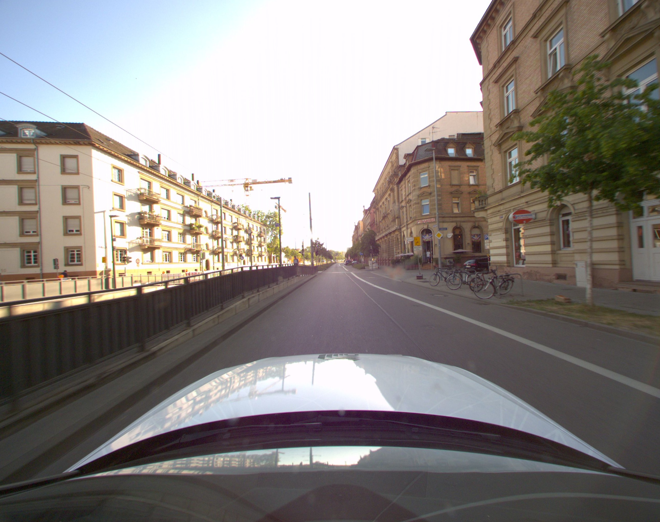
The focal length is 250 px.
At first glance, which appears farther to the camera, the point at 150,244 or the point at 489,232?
the point at 150,244

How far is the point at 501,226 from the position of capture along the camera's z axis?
14.8 meters

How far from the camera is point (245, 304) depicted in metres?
7.48

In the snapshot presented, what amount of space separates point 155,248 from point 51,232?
9.92 meters

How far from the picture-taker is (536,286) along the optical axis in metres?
10.5

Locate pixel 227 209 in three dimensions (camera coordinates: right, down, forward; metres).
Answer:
(-23.92, -11.78, 58.57)

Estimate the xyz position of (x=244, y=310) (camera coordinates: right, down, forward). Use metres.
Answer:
(-2.45, 1.41, 7.21)

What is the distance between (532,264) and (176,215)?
4532 cm

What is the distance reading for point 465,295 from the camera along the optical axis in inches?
399

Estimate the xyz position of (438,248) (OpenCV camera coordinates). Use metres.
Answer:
(12.73, -1.43, 28.92)

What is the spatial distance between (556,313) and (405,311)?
374 cm

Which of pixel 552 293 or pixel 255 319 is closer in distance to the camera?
pixel 255 319

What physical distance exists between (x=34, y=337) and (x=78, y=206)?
34354mm

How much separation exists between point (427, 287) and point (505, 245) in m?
5.94

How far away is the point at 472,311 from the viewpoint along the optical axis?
7.09 meters

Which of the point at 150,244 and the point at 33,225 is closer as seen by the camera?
the point at 33,225

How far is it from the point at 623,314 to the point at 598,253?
5.18 metres

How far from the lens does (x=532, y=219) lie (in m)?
12.4

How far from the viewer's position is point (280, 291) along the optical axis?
39.1 feet

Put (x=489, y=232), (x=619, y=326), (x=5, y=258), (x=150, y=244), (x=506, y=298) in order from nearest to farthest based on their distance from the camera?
(x=619, y=326) → (x=506, y=298) → (x=489, y=232) → (x=5, y=258) → (x=150, y=244)

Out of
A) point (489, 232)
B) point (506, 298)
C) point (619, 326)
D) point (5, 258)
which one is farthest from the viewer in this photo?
point (5, 258)

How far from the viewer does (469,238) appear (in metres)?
30.1

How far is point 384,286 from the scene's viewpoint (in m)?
14.2
